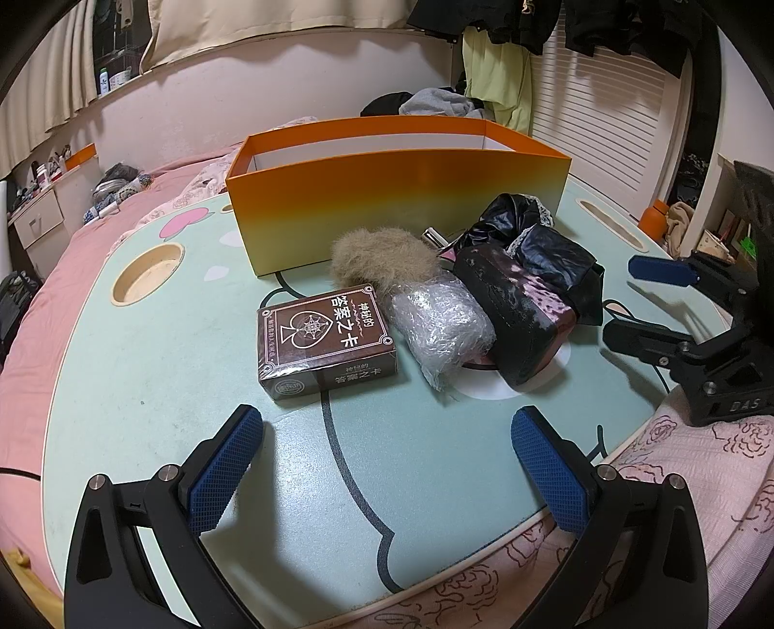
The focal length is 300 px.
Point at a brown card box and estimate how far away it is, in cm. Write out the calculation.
Pixel: (332, 339)
Edges: (258, 357), (387, 327)
Apparent size = sqrt((387 - 258)^2 + (357 - 327)^2) = 132 px
Physical size ≈ 5.4 cm
Distance from the camera = focal length * physical size / apparent size = 300 * 5.4 / 132 = 12.3 cm
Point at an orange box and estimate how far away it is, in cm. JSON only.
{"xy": [305, 184], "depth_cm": 13.9}
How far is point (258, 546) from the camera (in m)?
0.078
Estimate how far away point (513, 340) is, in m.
0.109
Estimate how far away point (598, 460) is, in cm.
9.7
